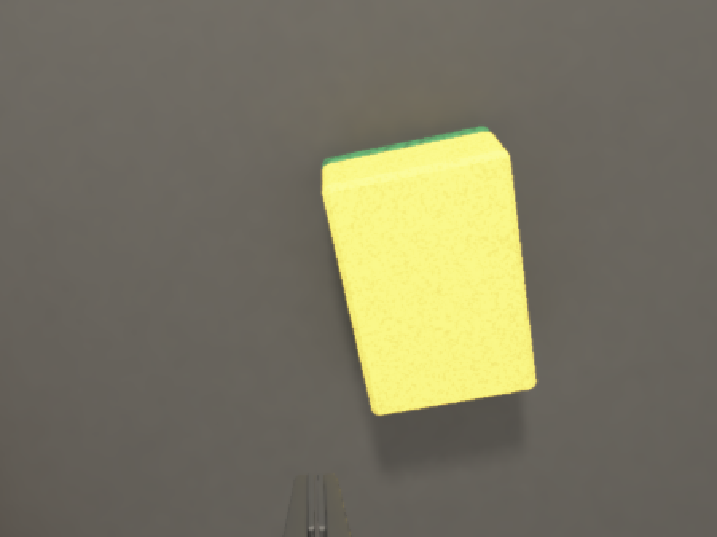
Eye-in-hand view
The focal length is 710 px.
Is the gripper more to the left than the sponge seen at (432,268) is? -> yes
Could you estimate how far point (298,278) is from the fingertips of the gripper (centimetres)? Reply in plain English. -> 11.0 centimetres.
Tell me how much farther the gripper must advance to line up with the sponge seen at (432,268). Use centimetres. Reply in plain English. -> I'd say 7.8 centimetres.
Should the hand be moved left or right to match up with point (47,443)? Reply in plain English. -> Pretty sure it's left.
